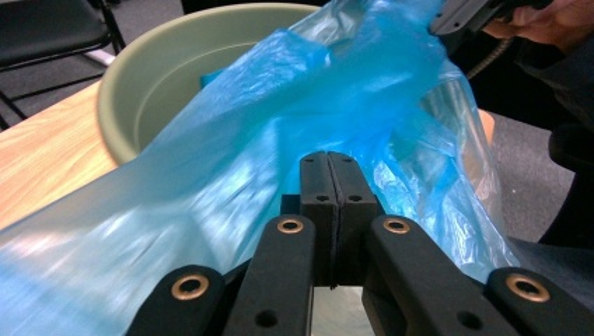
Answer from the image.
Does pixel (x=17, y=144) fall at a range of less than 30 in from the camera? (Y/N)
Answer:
Y
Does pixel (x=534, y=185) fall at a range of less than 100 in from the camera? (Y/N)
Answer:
Y
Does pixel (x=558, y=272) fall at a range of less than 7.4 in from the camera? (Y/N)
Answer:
N
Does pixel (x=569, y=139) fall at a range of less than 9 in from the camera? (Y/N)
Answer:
N
